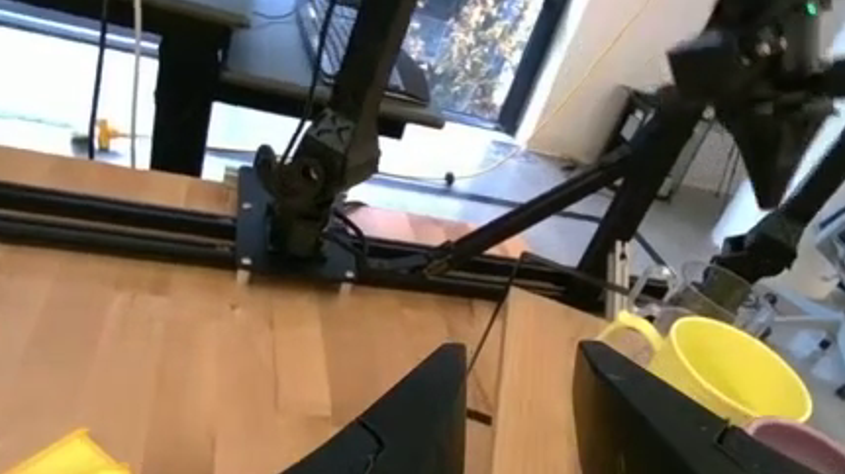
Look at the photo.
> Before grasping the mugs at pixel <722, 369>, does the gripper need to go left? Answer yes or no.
No.
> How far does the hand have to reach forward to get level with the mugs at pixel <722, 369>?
24.9 centimetres.
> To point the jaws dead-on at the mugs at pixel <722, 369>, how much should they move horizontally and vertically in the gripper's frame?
Right: 15.0 centimetres, down: 14.4 centimetres.
